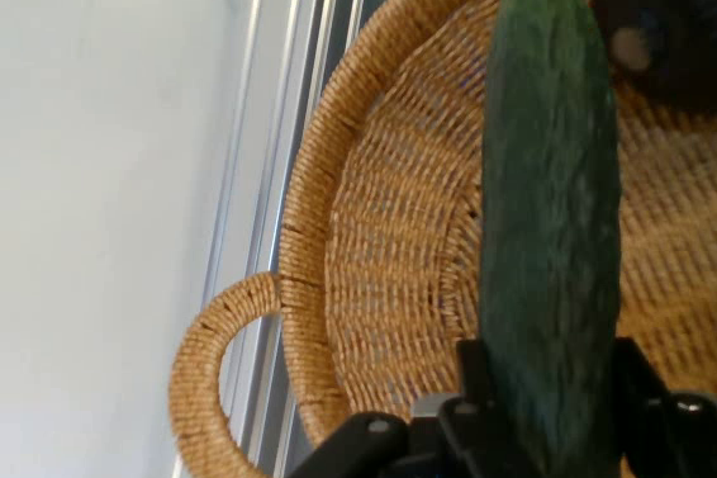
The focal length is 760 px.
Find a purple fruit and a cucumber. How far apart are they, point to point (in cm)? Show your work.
Purple fruit: pixel (710, 23), depth: about 24.4 cm
Cucumber: pixel (551, 227), depth: about 16.0 cm
Gap in the image plane: about 9.4 cm
Depth gap = 24.4 - 16.0 = 8.4 cm
Distance = sqrt(gap in the image plane^2 + depth gap^2) = sqrt(9.4^2 + 8.4^2) = 12.6 cm
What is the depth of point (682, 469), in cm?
11.0
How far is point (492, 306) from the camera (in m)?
0.166
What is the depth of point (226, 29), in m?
0.478
